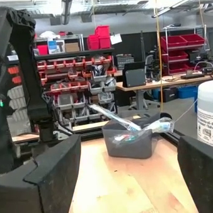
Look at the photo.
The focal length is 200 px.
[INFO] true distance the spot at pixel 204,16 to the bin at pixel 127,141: 5.59 m.
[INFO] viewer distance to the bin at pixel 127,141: 0.54 m.
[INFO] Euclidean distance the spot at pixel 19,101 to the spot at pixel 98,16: 3.22 m.
